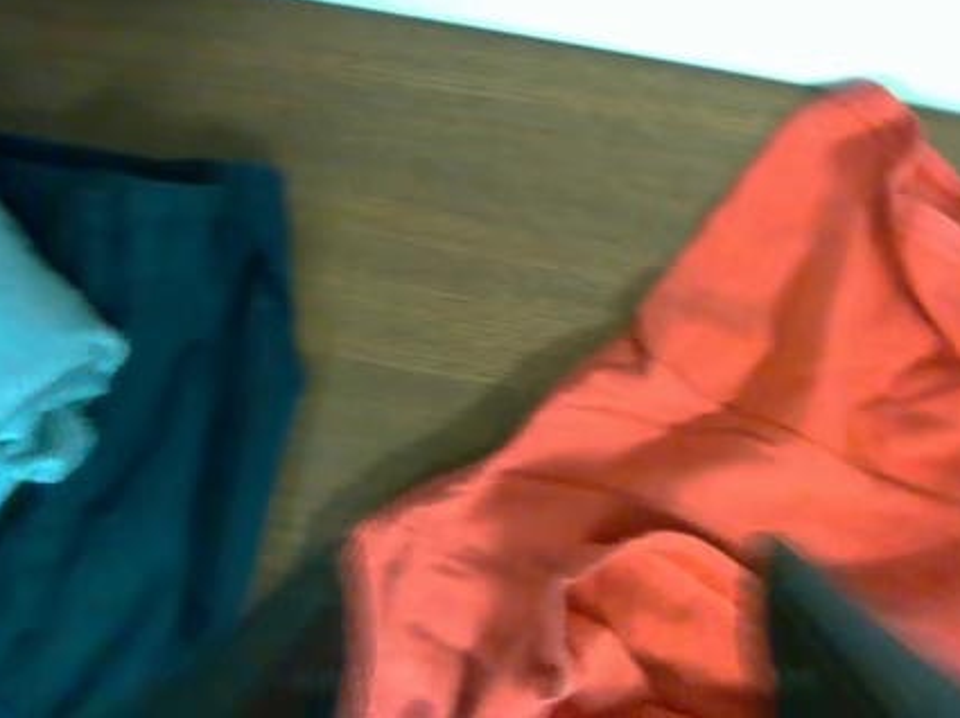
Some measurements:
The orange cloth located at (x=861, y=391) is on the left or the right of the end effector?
Right for the orange cloth located at (x=861, y=391).
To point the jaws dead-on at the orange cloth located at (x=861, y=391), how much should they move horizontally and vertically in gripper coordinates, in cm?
You'd move 12.1 cm right and 8.5 cm down.
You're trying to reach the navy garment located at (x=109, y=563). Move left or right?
Going by the photo, left.
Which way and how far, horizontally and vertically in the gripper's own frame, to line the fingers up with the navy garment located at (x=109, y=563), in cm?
It's 14.6 cm left and 10.4 cm down.
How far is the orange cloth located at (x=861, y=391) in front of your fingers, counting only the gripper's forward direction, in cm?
17.9 cm more.
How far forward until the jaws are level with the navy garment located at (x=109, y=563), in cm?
About 10.5 cm, forward only.
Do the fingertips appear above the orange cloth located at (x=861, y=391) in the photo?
No.
